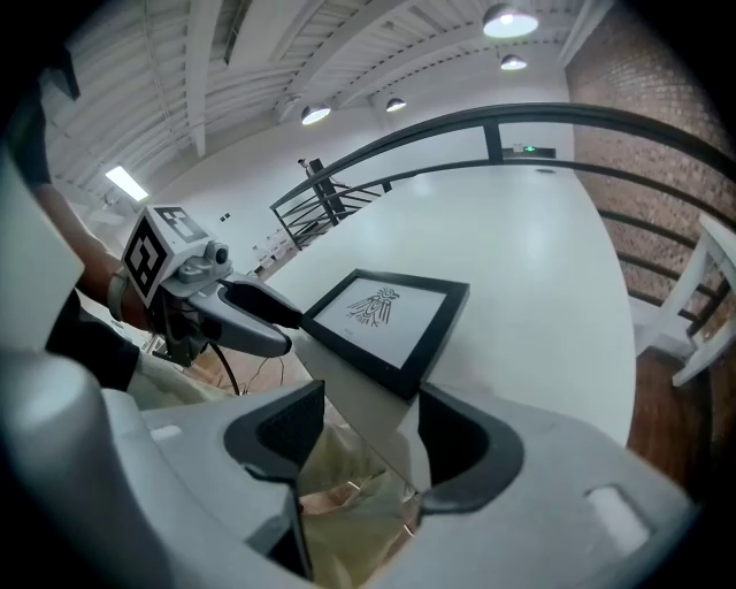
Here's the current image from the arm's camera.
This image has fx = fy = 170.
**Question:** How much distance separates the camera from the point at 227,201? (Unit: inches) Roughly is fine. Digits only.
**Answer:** 104

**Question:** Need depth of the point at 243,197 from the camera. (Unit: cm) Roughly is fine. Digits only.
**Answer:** 281

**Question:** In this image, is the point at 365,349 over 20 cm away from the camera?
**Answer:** no

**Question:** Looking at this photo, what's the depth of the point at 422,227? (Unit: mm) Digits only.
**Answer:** 300

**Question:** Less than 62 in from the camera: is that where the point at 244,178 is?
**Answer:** no

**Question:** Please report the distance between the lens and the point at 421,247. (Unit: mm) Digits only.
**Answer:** 251

